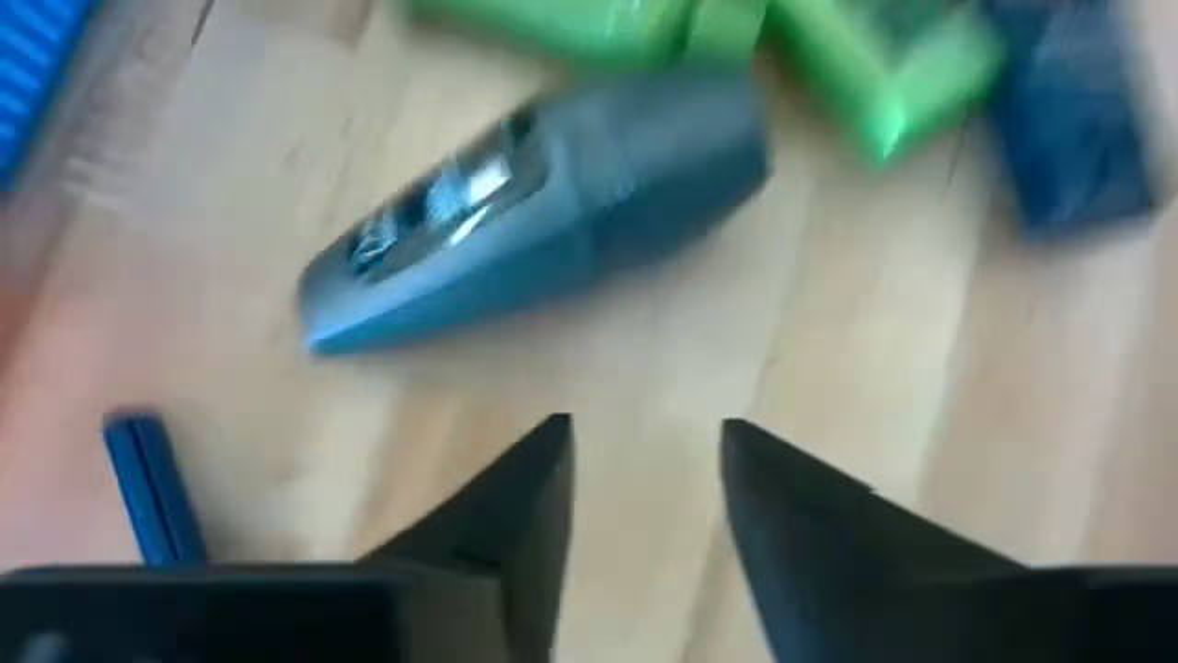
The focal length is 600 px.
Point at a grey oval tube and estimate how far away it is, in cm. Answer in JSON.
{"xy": [534, 210], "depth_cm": 11.8}
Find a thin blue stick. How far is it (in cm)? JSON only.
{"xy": [150, 488], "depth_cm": 14.5}
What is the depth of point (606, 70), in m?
0.151
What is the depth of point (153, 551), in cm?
14.2
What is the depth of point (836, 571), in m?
0.066
